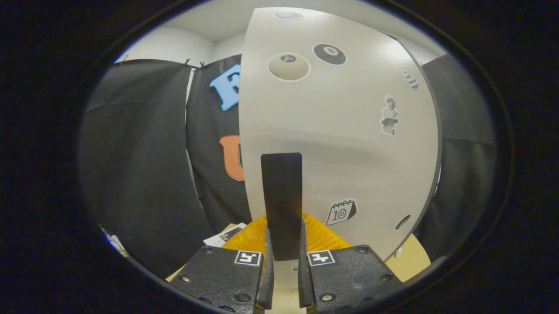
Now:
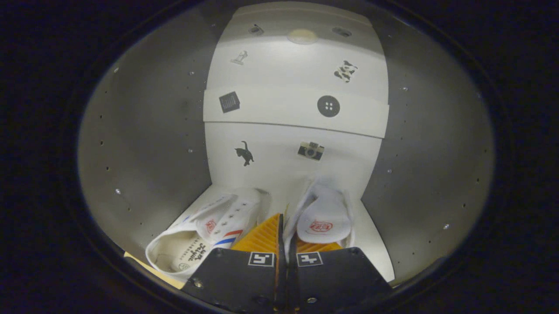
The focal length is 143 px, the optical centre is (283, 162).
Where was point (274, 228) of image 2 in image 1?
moved
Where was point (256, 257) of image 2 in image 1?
on the gripper
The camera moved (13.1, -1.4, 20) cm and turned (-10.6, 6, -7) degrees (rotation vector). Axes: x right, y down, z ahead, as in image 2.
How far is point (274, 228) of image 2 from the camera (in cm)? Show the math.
Same point in image 1: it moved, so can't triangulate
Estimated depth ≈ 11.6 cm
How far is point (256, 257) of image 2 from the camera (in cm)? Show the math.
Same point in image 1: it moves with the camera, so can't triangulate
Estimated depth ≈ 6.5 cm
